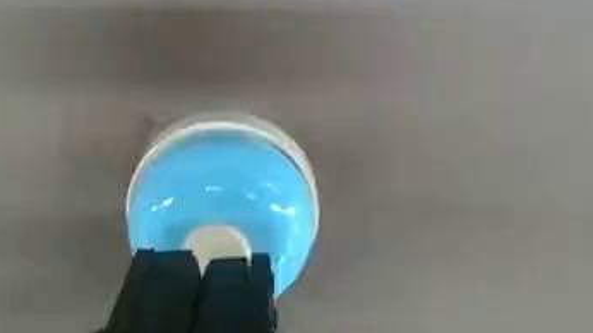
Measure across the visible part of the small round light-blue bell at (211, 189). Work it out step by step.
True size ≈ 6.0 cm
Endpoints: (137, 168), (318, 221)
Apparent size = sqrt((318 - 137)^2 + (221 - 168)^2) = 189 px
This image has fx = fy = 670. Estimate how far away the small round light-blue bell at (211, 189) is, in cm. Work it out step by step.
Distance from the camera = focal length * true size / apparent size = 670 * 6.0 / 189 = 21.3 cm
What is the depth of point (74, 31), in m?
0.215
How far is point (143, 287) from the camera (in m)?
0.126
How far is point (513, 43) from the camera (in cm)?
21.2
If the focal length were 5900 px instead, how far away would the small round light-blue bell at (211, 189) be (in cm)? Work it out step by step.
Distance from the camera = focal length * true size / apparent size = 5900 * 6.0 / 189 = 187.3 cm
